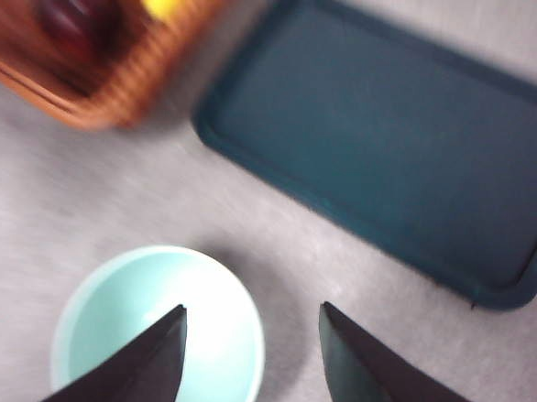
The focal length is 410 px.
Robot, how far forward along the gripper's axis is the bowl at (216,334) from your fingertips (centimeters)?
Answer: Close to 13.0 centimeters.
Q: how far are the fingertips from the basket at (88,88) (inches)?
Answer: About 11.7 inches.
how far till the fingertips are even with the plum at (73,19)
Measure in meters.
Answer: Something like 0.245 meters.
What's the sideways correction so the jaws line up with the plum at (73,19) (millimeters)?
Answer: Just about 135 millimeters to the left.
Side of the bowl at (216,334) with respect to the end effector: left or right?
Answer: The bowl at (216,334)? left.
